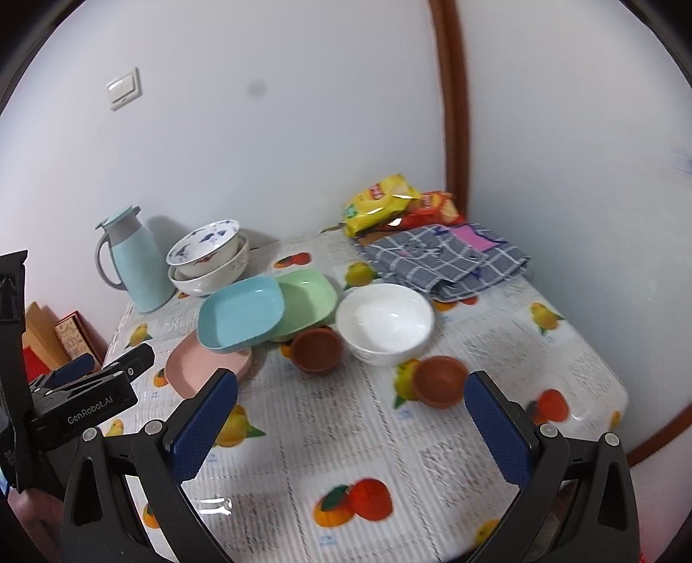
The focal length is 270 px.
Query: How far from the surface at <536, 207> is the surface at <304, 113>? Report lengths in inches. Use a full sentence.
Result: The segment joining the surface at <304, 113> and the surface at <536, 207> has a length of 22.5 inches.
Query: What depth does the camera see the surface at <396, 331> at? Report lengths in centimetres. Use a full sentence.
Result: The camera sees the surface at <396, 331> at a depth of 38.0 centimetres.
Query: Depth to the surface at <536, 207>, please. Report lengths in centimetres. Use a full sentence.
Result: The surface at <536, 207> sits 47.1 centimetres from the camera.
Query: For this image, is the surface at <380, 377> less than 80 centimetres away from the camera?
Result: Yes
